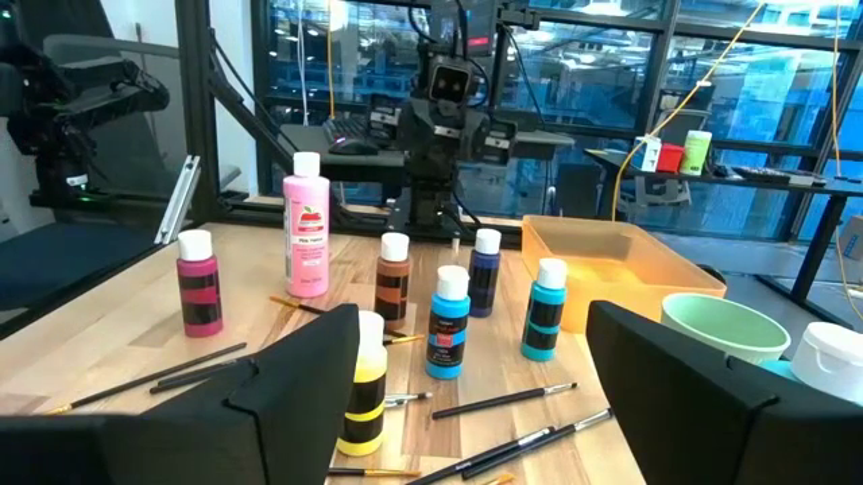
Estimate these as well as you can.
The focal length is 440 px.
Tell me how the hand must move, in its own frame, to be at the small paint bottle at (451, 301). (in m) 0.001m left; 0.118m down; 0.227m forward
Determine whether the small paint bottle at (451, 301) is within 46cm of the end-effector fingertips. yes
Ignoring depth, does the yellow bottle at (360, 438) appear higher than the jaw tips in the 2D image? no
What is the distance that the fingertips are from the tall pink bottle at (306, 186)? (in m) 0.398m
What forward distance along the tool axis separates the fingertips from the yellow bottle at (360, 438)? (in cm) 13.5cm
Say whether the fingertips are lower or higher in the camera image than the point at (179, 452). higher
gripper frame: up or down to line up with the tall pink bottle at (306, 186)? down
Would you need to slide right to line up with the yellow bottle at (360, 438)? no
